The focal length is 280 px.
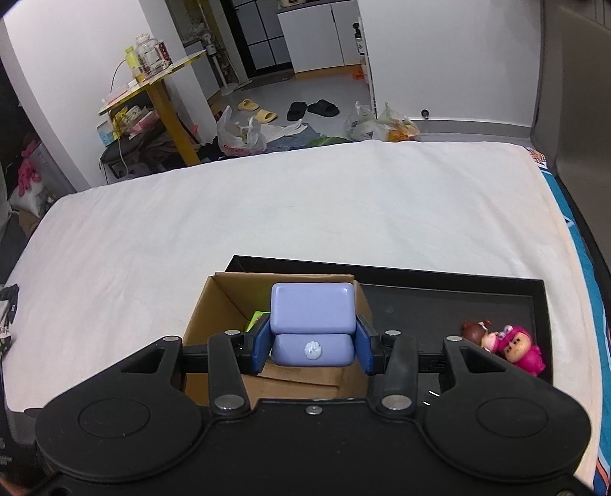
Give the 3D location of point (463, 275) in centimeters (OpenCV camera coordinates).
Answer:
(16.4, 2.5, 28.4)

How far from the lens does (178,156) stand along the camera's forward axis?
1.453 m

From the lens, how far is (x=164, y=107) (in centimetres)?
101.6

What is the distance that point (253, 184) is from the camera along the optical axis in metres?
0.552

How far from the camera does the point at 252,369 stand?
9.5 cm

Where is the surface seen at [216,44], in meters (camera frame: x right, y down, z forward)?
(-1.052, -2.221, 2.302)

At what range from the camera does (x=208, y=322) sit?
0.265m

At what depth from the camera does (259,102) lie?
2080 mm

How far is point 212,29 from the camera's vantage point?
2.224 meters

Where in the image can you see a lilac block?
(312,313)

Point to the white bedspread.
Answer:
[267,214]

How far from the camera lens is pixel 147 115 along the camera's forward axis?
1239 mm

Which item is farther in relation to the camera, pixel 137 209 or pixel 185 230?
pixel 137 209

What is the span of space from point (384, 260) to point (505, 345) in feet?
0.628

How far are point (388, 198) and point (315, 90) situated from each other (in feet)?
6.388

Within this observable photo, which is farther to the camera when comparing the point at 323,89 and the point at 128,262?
the point at 323,89

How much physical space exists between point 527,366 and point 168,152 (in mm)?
1795

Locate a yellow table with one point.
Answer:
[152,84]

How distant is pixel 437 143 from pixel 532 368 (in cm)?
44.2

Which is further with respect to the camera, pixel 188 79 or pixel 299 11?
pixel 299 11
